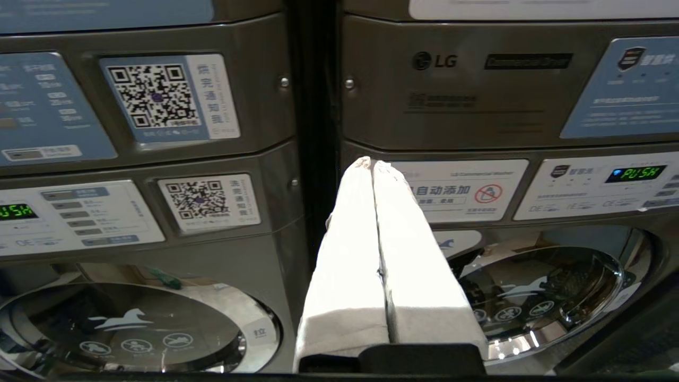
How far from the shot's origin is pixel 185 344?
0.684 meters

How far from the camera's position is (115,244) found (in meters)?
0.425

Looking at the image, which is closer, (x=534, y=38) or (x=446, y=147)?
(x=534, y=38)

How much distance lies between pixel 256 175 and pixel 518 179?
1.008 feet

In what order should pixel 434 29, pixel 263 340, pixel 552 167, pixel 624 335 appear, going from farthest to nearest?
pixel 624 335, pixel 263 340, pixel 552 167, pixel 434 29

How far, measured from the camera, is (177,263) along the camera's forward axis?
476mm

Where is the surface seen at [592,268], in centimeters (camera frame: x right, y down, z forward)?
(46.1, 13.4, 63.1)

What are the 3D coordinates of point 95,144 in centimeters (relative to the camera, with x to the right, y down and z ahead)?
(-23.0, -4.7, 32.3)

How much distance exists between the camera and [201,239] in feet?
1.466

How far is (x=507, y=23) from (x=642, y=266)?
61.2 centimetres

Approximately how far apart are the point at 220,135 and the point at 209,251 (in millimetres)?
196

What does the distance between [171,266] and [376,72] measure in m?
0.376

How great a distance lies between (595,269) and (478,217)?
359 millimetres

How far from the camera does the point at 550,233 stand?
1.705 feet

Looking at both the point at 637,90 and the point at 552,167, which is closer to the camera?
the point at 637,90

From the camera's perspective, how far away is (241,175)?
0.383 m

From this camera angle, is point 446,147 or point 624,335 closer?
point 446,147

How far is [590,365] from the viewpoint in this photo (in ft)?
3.430

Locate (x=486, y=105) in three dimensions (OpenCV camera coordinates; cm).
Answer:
(14.1, -8.6, 33.5)

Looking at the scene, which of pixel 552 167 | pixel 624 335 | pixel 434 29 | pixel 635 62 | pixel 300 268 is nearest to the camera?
pixel 434 29

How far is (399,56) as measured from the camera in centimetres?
29.9

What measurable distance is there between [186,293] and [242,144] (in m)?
0.319

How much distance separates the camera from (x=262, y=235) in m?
0.467
